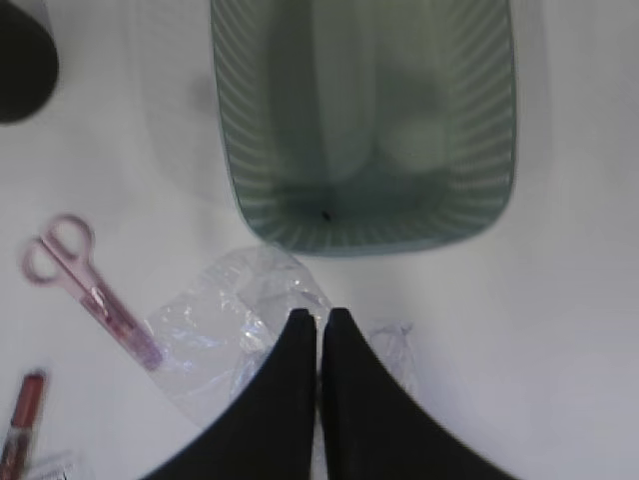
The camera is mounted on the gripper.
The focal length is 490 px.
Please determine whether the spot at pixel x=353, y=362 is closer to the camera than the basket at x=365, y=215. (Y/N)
Y
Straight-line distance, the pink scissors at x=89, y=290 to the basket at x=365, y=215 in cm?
roughly 20 cm
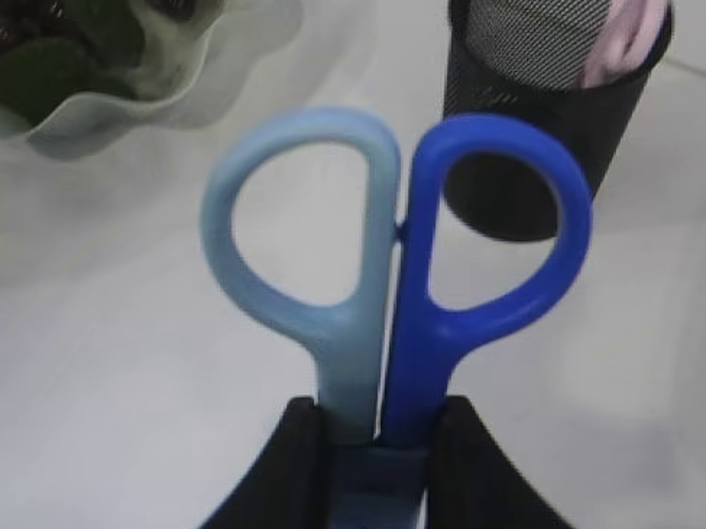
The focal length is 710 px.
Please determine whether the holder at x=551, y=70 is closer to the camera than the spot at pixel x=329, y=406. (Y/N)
N
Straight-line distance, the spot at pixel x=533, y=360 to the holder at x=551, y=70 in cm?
roughly 14 cm
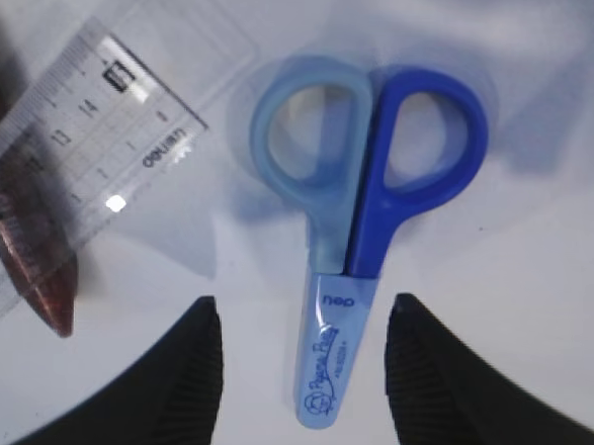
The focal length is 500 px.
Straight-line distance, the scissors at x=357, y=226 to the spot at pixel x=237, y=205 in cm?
roughly 3 cm
